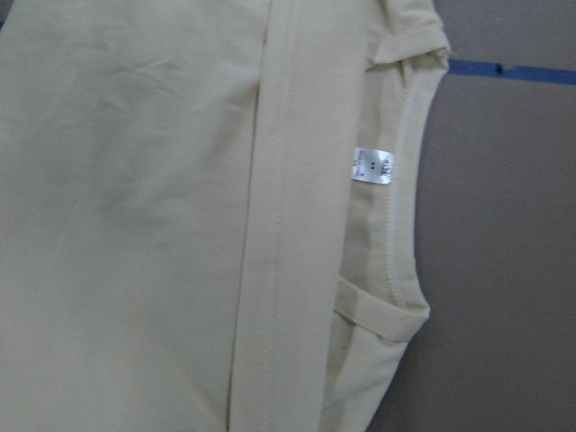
Relative to the camera, the surface at <126, 175> sits at a depth of 250 mm.
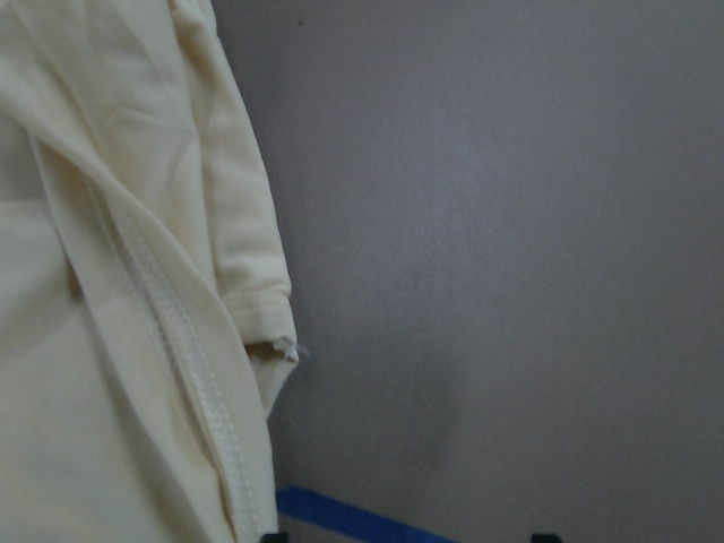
Relative to the camera, the surface at <86, 138> sits at a depth of 178 mm.
